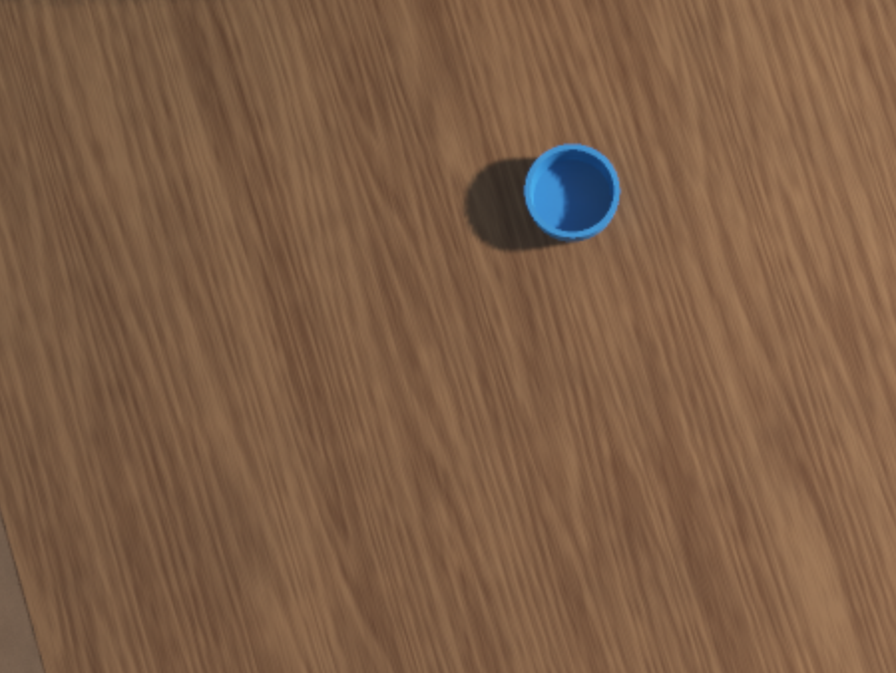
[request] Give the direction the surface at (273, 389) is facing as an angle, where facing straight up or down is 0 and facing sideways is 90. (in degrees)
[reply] 0
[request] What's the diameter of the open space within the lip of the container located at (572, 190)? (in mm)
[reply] 41
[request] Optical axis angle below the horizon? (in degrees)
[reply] 81
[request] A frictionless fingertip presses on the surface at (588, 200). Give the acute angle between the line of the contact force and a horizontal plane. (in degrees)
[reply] 90
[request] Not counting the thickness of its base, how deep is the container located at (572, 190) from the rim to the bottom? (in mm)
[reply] 17
